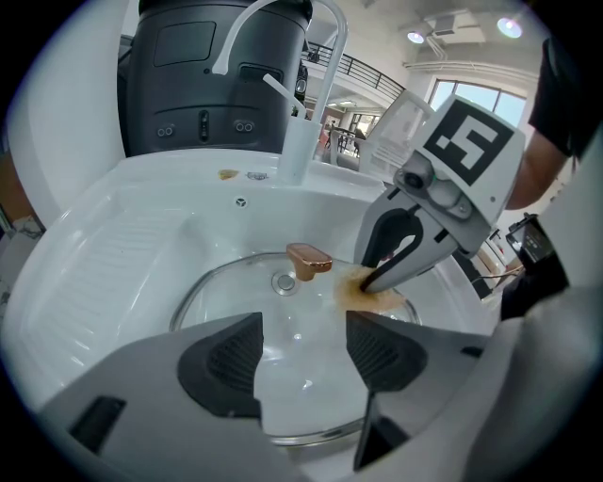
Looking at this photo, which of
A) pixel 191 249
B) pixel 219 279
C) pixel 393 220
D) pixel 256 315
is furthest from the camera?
pixel 219 279

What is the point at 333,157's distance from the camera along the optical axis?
872 mm

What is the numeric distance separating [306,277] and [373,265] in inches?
3.15

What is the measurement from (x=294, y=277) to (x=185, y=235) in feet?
0.783

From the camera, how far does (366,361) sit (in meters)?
0.065

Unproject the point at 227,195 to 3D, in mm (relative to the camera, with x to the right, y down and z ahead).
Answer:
(-135, -83, 229)

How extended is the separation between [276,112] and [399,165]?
757 millimetres

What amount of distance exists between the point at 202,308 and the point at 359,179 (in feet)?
1.503

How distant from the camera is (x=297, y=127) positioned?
0.185 m

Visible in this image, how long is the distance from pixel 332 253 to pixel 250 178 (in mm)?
264

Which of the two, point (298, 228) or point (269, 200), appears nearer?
point (269, 200)

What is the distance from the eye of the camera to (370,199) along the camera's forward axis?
30.7cm

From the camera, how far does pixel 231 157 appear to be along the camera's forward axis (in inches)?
10.08

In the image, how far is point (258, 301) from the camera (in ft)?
0.852

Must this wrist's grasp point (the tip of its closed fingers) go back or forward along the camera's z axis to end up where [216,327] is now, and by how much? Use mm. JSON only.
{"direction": "back", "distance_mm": 53}

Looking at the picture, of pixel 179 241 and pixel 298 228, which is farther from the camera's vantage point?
pixel 298 228

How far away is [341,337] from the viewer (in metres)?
0.244

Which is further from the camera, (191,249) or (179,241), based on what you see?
(191,249)

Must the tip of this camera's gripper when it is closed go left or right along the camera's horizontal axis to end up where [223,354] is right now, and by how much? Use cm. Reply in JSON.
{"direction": "left", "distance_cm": 4.3}

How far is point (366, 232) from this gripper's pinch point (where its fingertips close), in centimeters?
10.2

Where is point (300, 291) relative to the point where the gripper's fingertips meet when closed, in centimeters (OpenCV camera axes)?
(-1.4, 5.8, 19.1)

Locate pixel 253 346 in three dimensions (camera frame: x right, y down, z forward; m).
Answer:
(-0.030, 0.064, 0.071)

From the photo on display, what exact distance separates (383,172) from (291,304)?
0.848 meters

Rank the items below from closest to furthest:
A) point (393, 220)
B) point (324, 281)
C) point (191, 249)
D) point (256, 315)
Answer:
point (256, 315), point (393, 220), point (191, 249), point (324, 281)

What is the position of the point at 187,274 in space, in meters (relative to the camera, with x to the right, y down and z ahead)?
(-0.188, 0.055, 0.191)

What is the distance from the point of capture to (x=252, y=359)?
0.222ft

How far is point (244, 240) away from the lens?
0.297 m
